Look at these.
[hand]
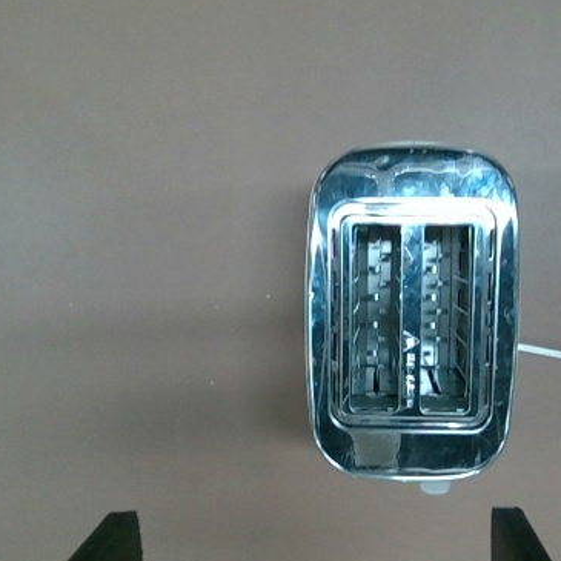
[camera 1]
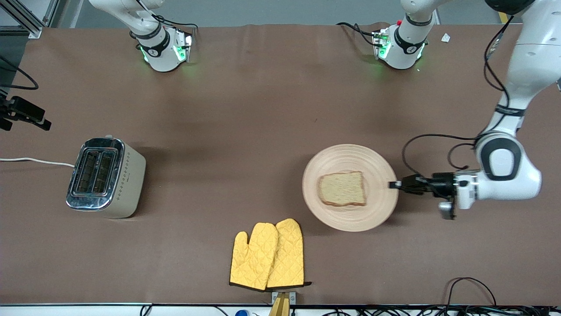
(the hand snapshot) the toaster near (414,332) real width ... 15.3 centimetres.
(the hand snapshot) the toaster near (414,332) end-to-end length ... 24.5 centimetres.
